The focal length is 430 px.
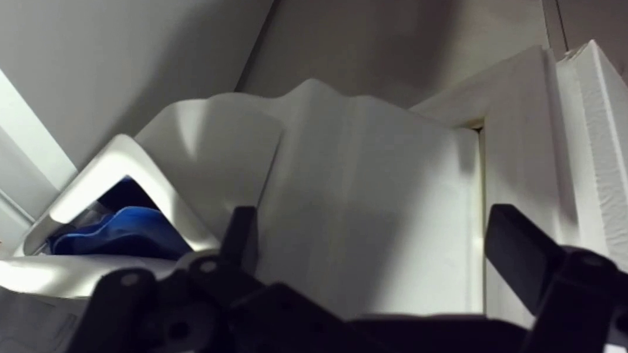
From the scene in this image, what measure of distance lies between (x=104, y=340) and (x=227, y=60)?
37.39 inches

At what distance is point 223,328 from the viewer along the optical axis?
0.12m

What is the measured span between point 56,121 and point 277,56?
0.80m

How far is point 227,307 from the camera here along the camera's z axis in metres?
0.10

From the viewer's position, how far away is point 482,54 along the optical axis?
4.006 feet

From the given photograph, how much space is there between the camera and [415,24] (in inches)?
50.83

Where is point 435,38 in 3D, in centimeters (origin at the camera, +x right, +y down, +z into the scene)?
(34.6, -39.7, 125.9)

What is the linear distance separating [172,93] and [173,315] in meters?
0.69

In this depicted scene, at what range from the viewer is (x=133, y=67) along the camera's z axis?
1.999 feet

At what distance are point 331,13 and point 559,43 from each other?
0.65 m

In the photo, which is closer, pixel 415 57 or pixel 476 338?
pixel 476 338

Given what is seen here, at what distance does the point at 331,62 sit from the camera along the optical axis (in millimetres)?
1191

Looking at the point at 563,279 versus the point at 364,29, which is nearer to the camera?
the point at 563,279

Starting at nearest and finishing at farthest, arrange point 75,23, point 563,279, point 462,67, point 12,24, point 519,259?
point 563,279 → point 519,259 → point 12,24 → point 75,23 → point 462,67

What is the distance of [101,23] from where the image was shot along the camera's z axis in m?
0.52

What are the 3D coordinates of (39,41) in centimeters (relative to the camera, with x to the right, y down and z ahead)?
(-28.2, -13.9, 43.0)

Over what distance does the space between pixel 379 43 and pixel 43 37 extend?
3.151 feet

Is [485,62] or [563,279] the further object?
[485,62]

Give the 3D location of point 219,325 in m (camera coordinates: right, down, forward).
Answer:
(-0.026, 0.041, 0.116)

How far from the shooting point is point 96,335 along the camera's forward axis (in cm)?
8.6

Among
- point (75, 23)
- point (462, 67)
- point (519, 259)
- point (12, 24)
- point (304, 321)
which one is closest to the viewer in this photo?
point (304, 321)

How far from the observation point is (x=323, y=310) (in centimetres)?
9.1

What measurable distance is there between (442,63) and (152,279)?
1.21m
